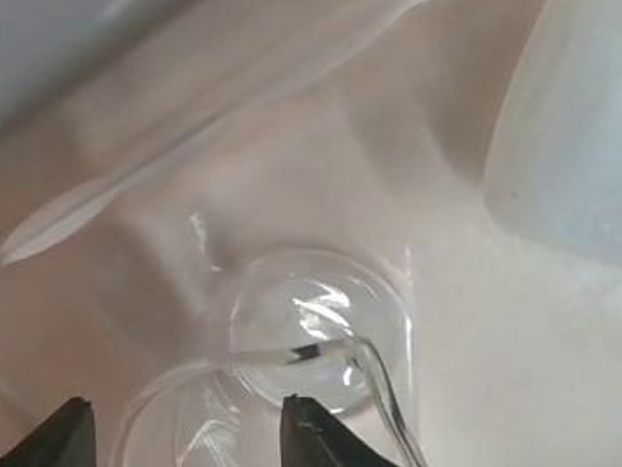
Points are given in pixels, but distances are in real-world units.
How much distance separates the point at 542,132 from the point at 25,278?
11.7 cm

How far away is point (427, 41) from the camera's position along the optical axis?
6.60 inches

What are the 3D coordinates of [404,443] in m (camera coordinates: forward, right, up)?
(0.197, 0.024, -0.054)

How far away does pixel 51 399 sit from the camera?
0.569 ft

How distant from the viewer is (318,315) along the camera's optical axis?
0.190m

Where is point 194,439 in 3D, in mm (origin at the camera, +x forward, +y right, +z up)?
(201, -32, -56)

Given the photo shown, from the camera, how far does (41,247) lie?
0.578 feet

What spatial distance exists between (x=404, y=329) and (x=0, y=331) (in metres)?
0.096

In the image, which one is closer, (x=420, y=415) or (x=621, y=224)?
(x=621, y=224)

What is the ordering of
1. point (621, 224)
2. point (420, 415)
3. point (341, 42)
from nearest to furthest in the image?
point (621, 224)
point (341, 42)
point (420, 415)

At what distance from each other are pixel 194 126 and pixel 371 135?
4.0 cm

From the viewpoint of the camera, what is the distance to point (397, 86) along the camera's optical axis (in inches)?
6.74

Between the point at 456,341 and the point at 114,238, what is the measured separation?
0.289ft

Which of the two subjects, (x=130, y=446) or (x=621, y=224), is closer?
(x=621, y=224)

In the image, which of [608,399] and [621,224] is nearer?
[621,224]

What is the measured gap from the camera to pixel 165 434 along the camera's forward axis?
198 millimetres

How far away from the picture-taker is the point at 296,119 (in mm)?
176

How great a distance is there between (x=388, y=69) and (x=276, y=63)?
0.024 meters

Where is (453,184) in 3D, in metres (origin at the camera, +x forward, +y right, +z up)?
(0.177, 0.031, 0.010)

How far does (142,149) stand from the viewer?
17.9cm

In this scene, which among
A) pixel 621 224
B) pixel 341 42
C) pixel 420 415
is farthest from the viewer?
pixel 420 415

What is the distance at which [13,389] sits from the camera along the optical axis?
16.4 centimetres

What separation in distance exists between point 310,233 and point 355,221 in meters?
0.011
